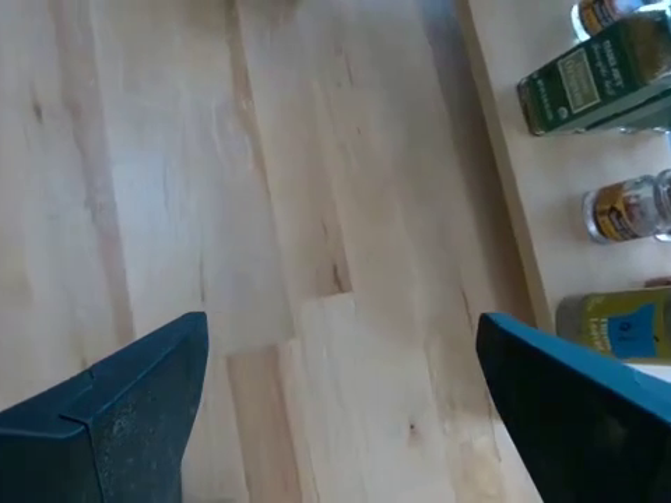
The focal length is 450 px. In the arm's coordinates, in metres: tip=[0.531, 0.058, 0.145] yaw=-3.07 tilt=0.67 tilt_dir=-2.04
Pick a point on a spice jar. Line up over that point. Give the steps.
Spice jar: pixel (667, 326)
Going straight down, the gripper lands at: (216, 338)
Gap right in the picture ≈ 0.211 m
Gap up in the picture ≈ 0.006 m
Picture right, in the arm's axes = (cos(yaw), sin(yaw)) = (cos(-3.07), sin(-3.07)) = (-0.997, -0.072)
Picture up, in the arm's axes = (-sin(yaw), cos(yaw)) = (0.072, -0.997)
Move = gap right * picture right + gap up * picture up = 0.211 * (-0.997, -0.072) + 0.006 * (0.072, -0.997) = (-0.210, -0.021) m
Goal = tip + move = (0.531, 0.058) + (-0.210, -0.021) = (0.321, 0.037) m
Length of the move = sqrt((-0.210)^2 + (-0.021)^2) = 0.211 m
Lined up before the move (within 0.02 m)? 0.211 >= 0.02, so no
